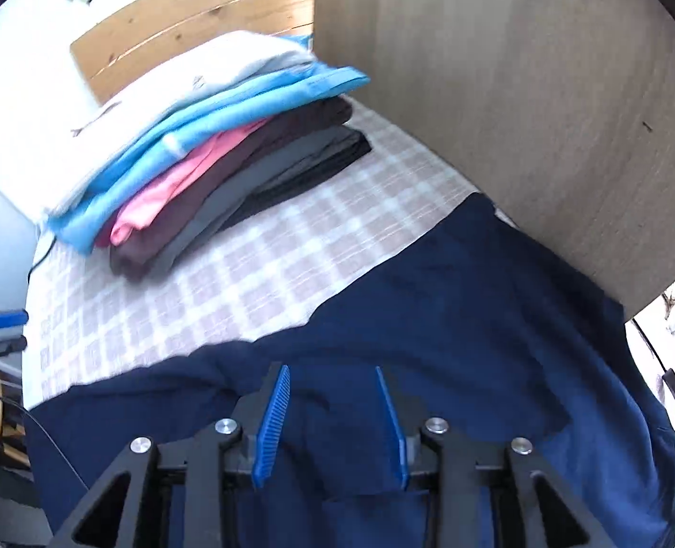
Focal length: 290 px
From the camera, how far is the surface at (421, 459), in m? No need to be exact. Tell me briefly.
Looking through the camera, the surface at (421, 459) is about 0.06m away.
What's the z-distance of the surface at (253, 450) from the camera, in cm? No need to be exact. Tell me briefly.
Looking through the camera, the surface at (253, 450) is about 7cm away.
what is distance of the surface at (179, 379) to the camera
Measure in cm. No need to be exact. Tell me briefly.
The estimated depth of the surface at (179, 379) from the camera is 18cm.
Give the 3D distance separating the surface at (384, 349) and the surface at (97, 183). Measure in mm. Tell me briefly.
Measured point to point, the surface at (384, 349) and the surface at (97, 183) are 263mm apart.
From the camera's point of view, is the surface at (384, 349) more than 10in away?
no
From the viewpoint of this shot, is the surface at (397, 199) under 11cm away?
no
